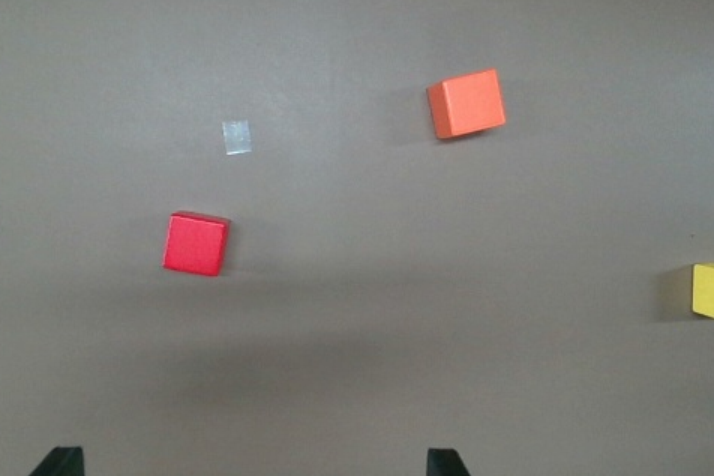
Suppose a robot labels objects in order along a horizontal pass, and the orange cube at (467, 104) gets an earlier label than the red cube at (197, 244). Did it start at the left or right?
Right.
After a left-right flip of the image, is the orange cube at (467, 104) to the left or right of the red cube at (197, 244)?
Left.
